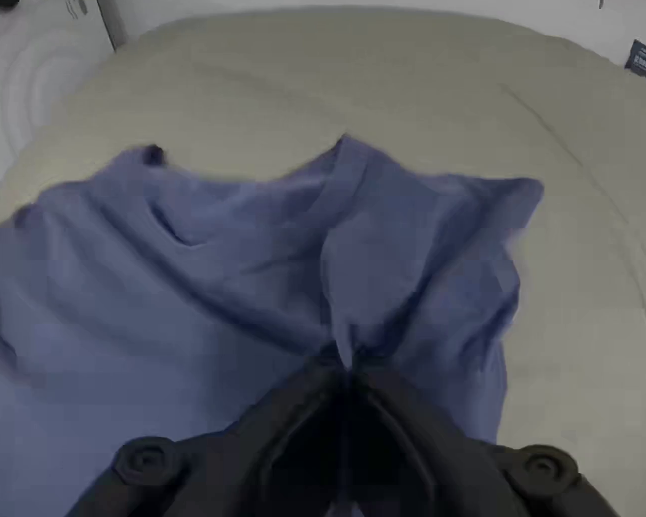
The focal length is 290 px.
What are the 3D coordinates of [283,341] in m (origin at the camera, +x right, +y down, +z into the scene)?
(-0.018, 0.038, 0.127)

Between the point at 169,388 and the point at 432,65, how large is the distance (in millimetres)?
384

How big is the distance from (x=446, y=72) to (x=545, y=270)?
9.96 inches

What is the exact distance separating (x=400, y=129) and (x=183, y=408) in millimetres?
227

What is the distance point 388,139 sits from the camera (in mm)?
191

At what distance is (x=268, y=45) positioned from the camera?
32.7 cm

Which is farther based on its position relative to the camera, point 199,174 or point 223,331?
point 199,174

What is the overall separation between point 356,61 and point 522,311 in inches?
11.90

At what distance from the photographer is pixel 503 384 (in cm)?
10.5

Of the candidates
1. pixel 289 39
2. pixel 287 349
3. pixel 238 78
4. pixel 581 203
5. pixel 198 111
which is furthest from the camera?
pixel 289 39

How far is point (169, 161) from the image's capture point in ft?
0.652

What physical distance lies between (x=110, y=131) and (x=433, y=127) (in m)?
0.338

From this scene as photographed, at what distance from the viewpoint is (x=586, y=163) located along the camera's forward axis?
0.171 metres

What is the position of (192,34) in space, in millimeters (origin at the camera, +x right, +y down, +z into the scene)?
(-294, -462, 439)

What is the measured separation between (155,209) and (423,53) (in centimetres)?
35.5

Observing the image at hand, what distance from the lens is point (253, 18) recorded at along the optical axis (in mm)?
471

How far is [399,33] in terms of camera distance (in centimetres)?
34.2

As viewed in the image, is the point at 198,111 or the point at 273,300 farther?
the point at 198,111

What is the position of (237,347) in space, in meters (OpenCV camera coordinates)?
(-0.041, 0.042, 0.128)

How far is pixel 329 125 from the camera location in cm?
20.4

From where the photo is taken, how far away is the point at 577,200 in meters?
0.151

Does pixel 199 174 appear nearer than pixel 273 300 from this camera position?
No

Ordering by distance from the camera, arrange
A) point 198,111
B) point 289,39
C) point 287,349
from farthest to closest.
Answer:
1. point 289,39
2. point 198,111
3. point 287,349
